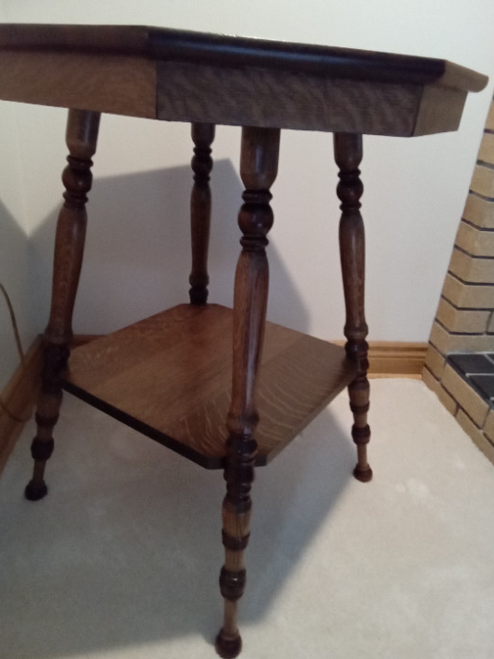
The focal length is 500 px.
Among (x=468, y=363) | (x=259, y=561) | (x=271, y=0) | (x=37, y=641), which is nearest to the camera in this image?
(x=37, y=641)

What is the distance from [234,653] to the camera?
61cm

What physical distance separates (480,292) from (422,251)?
0.15 meters

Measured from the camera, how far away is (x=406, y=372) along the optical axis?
1.26 metres

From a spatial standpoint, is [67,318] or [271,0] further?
[271,0]

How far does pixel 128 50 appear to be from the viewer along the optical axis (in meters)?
0.38

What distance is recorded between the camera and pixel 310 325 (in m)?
1.18

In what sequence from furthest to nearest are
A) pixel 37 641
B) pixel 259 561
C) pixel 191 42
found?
1. pixel 259 561
2. pixel 37 641
3. pixel 191 42

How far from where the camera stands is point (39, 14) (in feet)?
2.83

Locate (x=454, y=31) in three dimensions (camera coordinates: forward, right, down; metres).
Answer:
(0.95, 0.39, -0.56)

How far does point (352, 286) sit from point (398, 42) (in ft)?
1.68

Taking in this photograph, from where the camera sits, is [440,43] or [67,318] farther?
[440,43]

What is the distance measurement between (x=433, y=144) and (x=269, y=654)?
952 mm

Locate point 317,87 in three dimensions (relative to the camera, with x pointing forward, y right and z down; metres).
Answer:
(0.42, 0.06, -0.20)

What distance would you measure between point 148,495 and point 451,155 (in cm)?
89

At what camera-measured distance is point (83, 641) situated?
61 centimetres

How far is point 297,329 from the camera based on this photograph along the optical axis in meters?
1.18

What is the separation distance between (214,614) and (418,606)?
10.8 inches

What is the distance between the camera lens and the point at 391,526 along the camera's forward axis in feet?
2.66

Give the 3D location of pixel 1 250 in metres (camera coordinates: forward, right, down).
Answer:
(0.88, -0.43, -0.14)

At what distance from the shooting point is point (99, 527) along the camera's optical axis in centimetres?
76

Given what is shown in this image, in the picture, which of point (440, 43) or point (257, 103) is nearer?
point (257, 103)

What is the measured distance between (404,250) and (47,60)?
86 cm
